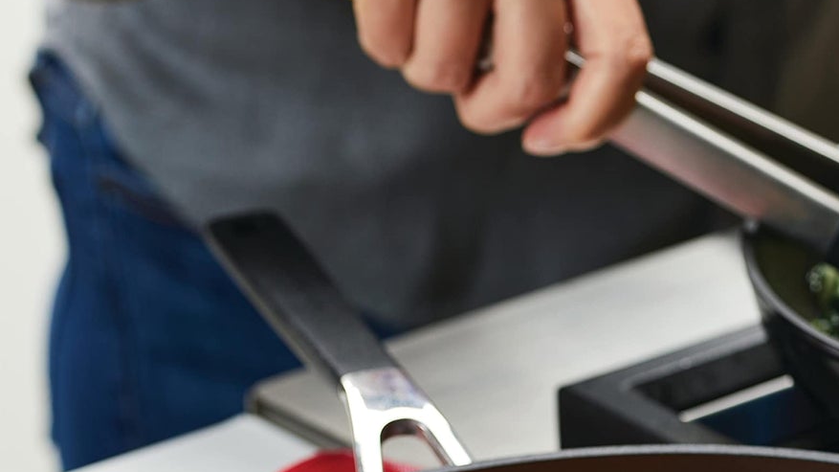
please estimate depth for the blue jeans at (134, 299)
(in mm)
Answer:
1185 mm
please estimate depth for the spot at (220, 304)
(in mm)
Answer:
1174 mm
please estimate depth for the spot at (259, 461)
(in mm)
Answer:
971 mm
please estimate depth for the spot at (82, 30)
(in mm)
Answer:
1176 mm
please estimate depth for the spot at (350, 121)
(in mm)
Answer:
1154 mm
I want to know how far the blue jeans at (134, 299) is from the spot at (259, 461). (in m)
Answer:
0.244 m
